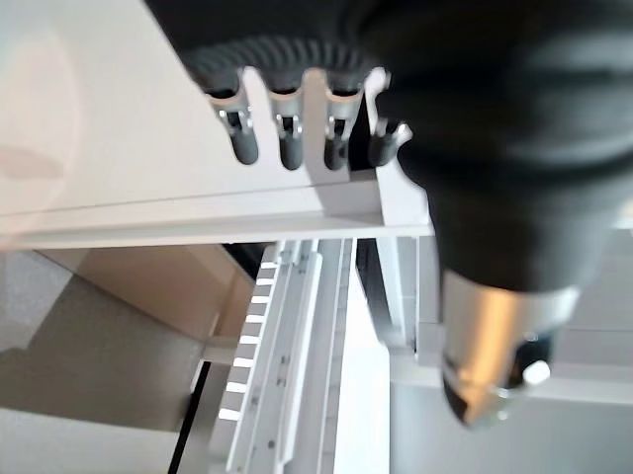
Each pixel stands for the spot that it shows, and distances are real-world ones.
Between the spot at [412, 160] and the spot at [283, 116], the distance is 4 in.
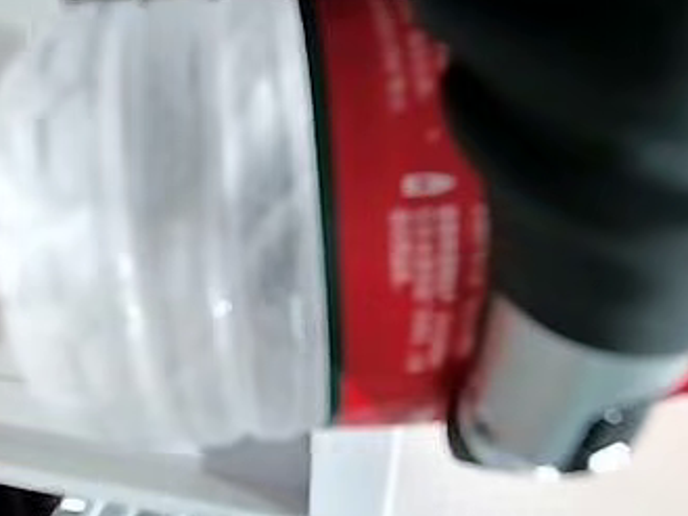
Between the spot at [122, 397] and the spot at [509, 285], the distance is 2 in.
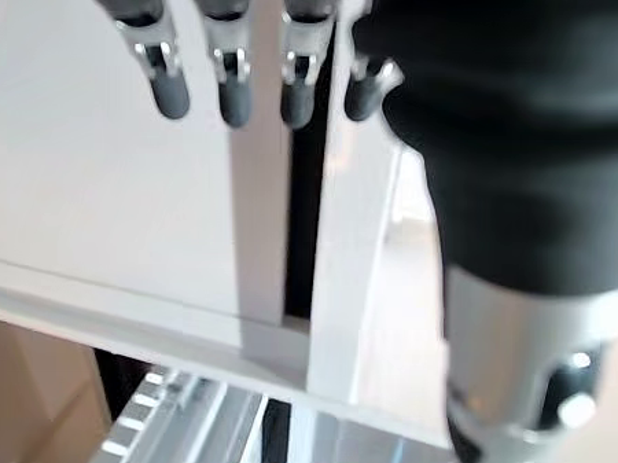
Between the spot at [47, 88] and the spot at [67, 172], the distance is 3 in.
